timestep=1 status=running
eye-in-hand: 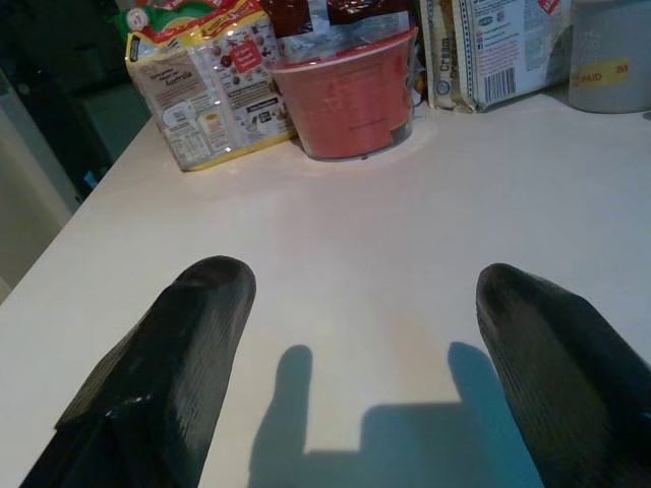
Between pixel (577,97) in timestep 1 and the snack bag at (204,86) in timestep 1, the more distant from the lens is the snack bag at (204,86) in timestep 1.
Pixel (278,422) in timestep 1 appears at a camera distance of 15.3 cm.
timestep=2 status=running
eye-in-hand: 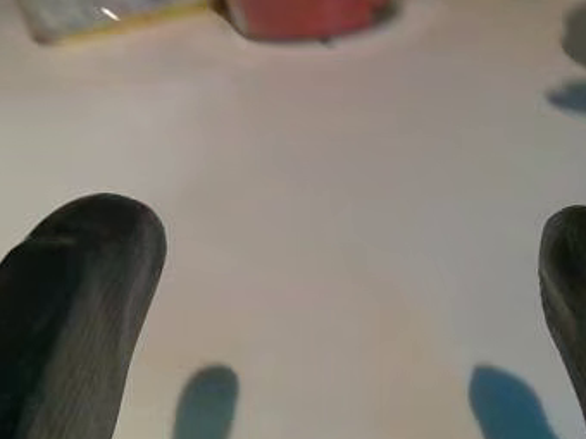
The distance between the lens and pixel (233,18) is 41.2 cm.
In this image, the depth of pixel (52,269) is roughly 7.7 cm.
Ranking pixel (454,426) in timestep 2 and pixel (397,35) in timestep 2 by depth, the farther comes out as pixel (397,35) in timestep 2.
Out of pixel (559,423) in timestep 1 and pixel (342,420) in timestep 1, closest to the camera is pixel (559,423) in timestep 1.
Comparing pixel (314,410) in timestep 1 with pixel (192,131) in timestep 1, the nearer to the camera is pixel (314,410) in timestep 1.
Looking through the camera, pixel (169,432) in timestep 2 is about 16.9 cm away.
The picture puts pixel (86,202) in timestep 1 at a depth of 43.2 cm.
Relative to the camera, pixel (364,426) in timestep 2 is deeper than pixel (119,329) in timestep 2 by 7.4 cm.
